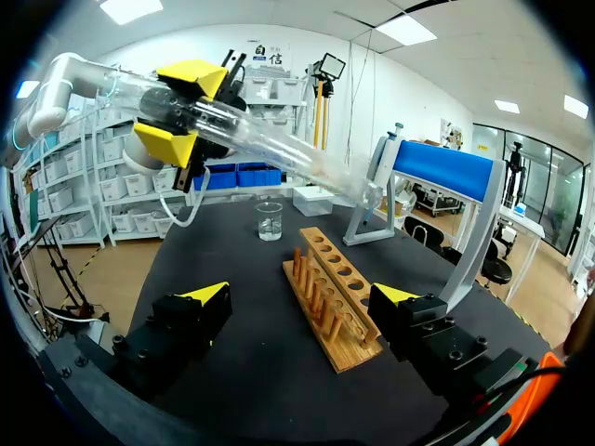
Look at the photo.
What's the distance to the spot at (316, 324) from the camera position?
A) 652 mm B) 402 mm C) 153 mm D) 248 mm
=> D
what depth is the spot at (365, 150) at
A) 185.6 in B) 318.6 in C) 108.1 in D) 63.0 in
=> C
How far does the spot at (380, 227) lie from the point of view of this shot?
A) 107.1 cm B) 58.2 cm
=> B
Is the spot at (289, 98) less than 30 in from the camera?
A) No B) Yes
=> A
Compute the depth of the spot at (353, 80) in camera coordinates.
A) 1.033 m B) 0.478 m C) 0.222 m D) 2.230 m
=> D
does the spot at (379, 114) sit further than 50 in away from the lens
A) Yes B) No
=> A
